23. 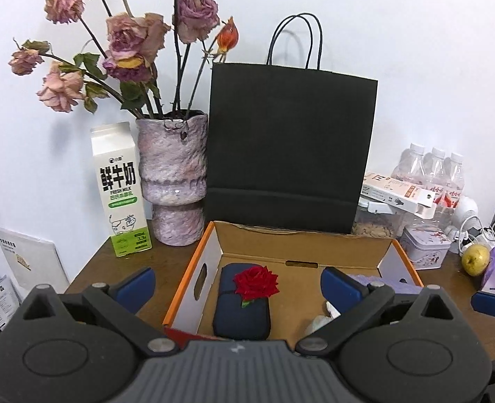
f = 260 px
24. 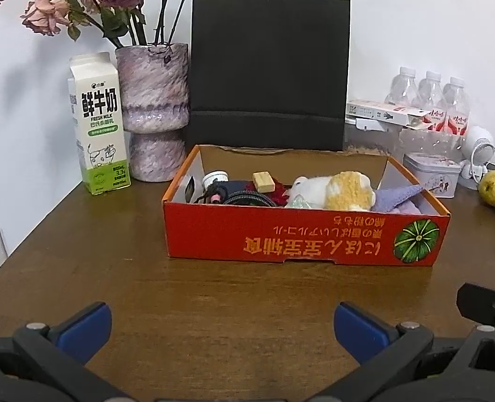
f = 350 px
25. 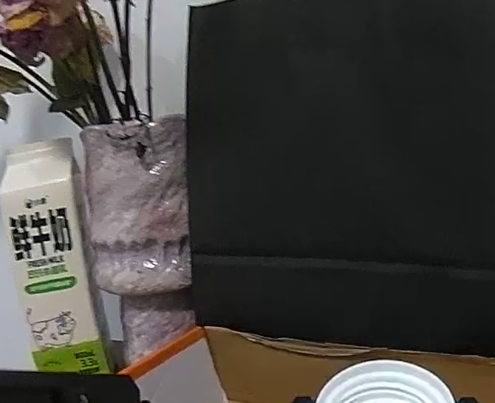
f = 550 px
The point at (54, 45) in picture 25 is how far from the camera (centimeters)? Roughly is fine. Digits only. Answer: 40
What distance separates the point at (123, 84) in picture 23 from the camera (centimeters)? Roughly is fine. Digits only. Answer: 34
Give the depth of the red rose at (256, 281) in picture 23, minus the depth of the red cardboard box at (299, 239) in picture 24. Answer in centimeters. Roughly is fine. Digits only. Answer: -5
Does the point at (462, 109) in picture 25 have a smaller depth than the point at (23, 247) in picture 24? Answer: Yep
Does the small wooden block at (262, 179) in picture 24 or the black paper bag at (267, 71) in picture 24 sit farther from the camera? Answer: black paper bag
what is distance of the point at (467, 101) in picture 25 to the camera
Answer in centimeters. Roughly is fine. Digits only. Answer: 31
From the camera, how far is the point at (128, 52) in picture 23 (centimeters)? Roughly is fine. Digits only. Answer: 25
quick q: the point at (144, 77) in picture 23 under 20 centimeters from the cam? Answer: Nope
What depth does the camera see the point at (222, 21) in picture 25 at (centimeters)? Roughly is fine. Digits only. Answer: 41
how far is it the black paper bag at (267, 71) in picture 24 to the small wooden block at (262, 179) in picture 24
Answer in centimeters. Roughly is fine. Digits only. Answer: 20
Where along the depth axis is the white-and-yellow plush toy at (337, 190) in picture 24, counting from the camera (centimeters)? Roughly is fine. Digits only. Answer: 41
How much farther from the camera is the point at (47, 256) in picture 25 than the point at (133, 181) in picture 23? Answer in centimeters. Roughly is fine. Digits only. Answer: 8
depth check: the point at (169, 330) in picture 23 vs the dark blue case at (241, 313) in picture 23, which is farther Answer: dark blue case at (241, 313) in picture 23
